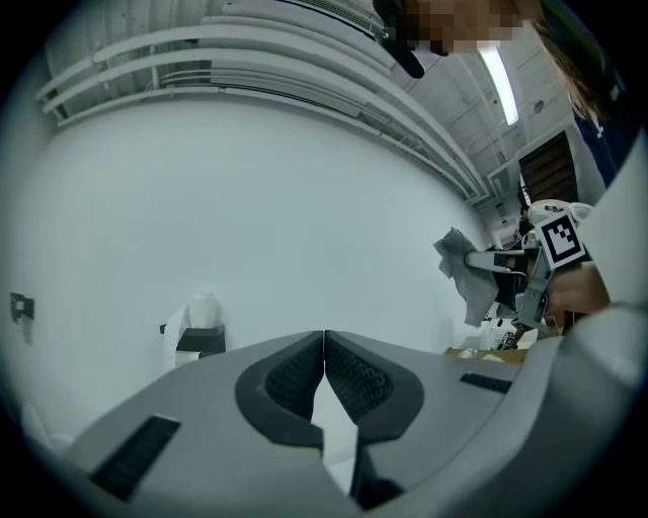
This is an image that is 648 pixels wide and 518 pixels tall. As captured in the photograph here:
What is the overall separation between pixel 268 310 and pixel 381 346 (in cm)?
58.1

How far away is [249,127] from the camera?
2.753 feet

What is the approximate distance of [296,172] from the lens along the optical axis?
2.818ft

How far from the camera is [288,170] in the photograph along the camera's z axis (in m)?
0.84

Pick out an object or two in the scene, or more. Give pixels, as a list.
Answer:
- cloth [459,268]

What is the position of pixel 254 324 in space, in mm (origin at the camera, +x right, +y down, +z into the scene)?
(-273, 263, 534)

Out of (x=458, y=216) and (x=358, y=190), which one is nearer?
(x=358, y=190)

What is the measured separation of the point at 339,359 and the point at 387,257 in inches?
36.33

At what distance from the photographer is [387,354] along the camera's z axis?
0.229 ft

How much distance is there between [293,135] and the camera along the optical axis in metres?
0.97

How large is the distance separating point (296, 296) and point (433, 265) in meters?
1.15

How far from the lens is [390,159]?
1432 millimetres

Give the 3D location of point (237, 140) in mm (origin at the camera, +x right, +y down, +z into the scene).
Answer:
(-569, -758, 769)

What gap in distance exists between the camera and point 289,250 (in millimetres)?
689

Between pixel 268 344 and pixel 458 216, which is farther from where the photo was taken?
pixel 458 216

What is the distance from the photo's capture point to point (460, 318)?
1.08 meters

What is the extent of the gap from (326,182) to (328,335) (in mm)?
989

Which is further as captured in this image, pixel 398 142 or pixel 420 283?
pixel 398 142
